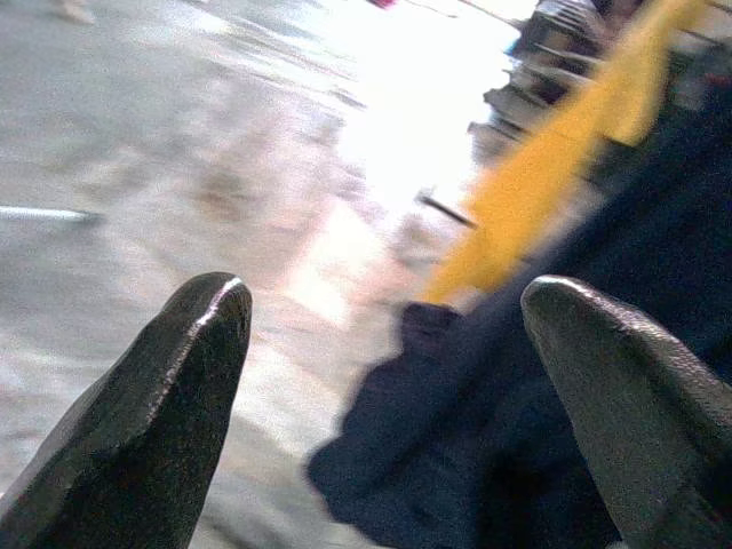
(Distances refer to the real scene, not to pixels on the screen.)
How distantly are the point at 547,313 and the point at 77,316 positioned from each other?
93.0 cm

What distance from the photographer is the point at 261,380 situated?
860 mm

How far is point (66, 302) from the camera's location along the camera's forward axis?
0.838 m

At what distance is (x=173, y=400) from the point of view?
6.3 cm

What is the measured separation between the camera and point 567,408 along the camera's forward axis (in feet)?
0.296

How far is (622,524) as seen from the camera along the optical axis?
0.073 metres

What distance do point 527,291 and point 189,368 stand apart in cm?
7.4

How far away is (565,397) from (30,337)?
3.104 ft

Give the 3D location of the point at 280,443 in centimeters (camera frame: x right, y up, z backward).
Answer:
(-15.9, -30.1, -81.8)

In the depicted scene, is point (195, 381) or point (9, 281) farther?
point (9, 281)

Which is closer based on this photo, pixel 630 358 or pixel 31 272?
pixel 630 358

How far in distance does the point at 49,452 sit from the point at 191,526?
0.090 feet

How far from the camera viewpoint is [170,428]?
62 millimetres

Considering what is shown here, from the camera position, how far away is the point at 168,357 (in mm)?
66

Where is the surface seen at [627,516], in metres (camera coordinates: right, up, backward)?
(0.040, -0.038, -0.072)

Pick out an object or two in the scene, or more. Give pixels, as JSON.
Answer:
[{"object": "garment", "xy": [515, 435]}]

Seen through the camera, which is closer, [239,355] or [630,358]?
[630,358]

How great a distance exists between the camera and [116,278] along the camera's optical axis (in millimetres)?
888
